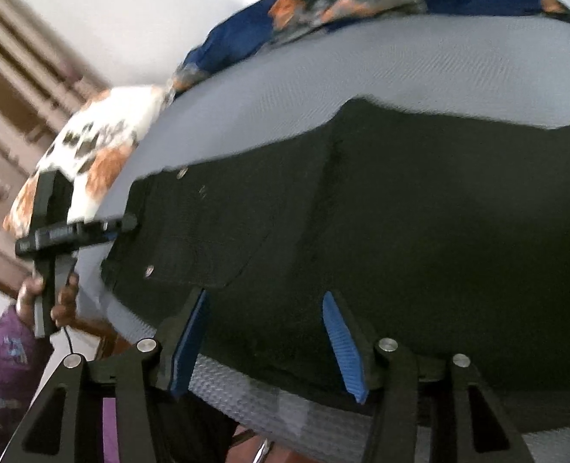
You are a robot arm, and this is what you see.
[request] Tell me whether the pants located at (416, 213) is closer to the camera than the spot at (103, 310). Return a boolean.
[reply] True
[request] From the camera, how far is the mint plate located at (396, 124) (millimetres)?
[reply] Not visible
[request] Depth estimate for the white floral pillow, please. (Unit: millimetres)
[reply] 557
